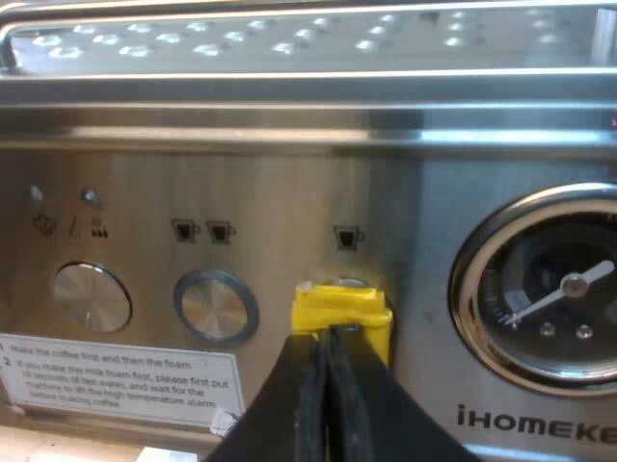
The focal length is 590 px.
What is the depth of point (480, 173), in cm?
10.7
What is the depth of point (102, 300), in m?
0.138
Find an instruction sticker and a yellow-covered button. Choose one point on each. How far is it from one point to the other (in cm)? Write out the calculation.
Instruction sticker: at (116, 376), depth ≈ 15.0 cm
Yellow-covered button: at (342, 306), depth ≈ 12.2 cm
Offset across the image ≈ 6.0 cm
Depth offset = 15.0 - 12.2 = 2.8 cm
Total distance = √(offset across the image² + depth offset²) = √(6.0² + 2.8²) = 6.6 cm
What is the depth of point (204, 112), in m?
0.110
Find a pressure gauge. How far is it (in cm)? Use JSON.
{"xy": [569, 289], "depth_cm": 11.7}
